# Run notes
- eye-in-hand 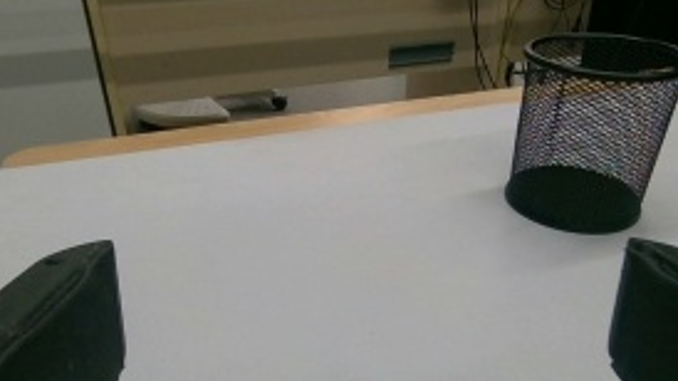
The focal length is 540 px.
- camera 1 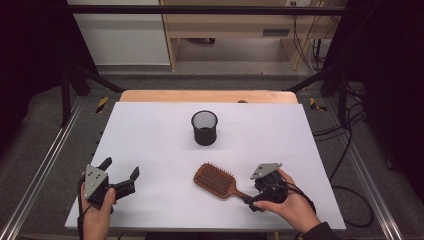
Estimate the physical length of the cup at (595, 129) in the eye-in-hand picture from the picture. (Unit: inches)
5.0 inches
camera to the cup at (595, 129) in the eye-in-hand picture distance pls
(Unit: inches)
11.6 inches
